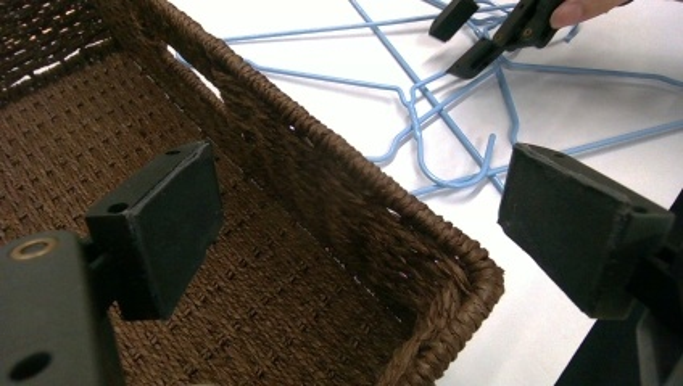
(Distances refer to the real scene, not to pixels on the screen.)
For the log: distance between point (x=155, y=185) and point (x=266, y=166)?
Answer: 0.12 m
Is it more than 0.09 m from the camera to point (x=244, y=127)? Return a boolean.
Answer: True
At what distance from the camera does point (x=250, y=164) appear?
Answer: 0.22 m
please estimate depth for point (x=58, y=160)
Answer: 0.26 m
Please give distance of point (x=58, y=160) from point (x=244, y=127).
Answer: 0.18 m
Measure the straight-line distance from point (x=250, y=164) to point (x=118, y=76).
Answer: 0.18 m
